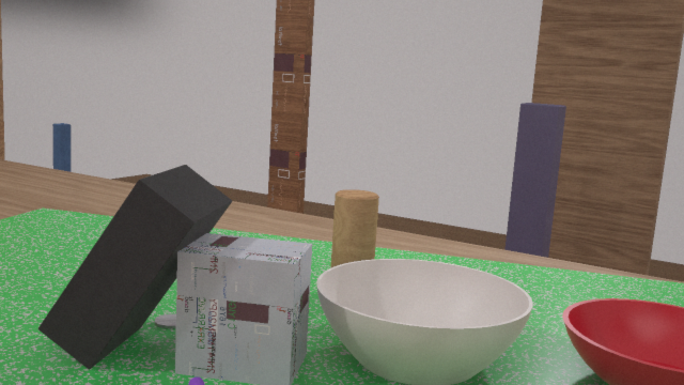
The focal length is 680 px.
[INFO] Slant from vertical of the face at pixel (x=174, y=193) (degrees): 57°
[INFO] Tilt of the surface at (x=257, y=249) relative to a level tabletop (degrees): 0°
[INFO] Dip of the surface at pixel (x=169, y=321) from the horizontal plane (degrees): 2°
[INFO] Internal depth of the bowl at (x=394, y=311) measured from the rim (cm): 3.9 cm
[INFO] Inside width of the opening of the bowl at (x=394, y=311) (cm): 11.4 cm
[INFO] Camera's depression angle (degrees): 10°
